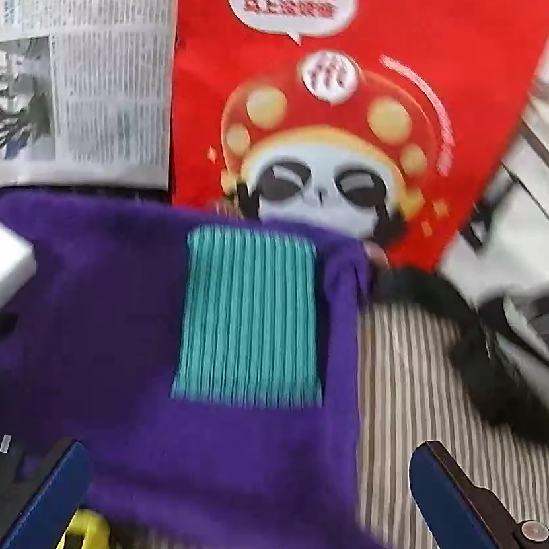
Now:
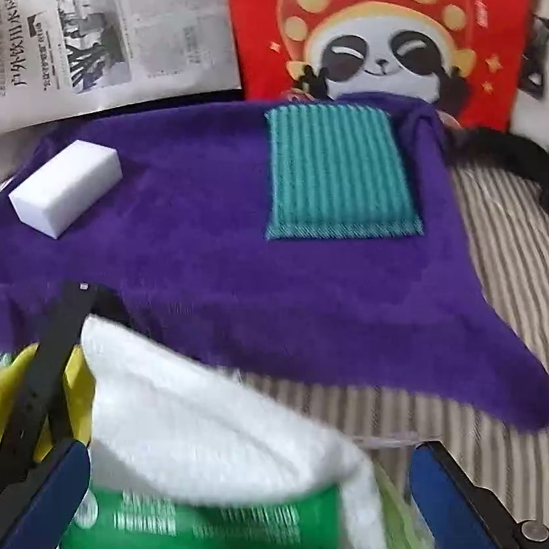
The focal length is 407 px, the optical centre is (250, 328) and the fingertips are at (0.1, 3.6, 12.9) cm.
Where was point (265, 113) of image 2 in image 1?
[188, 234]
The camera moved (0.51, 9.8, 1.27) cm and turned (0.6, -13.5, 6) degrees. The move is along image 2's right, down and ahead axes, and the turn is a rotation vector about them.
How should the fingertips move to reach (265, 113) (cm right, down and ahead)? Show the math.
Match in image 1: (188, 234)
Lens distortion: too large to triangulate
Depth ≈ 27.0 cm
Right of the camera ≈ 1.2 cm
Down from the camera ≈ -15.8 cm
From the fingertips = (right, down, depth) − fingertips = (1.2, -15.8, 27.0) − (0.1, 3.6, 12.9) = (1.1, -19.4, 14.1) cm
Would the fingertips close on that exact spot? no
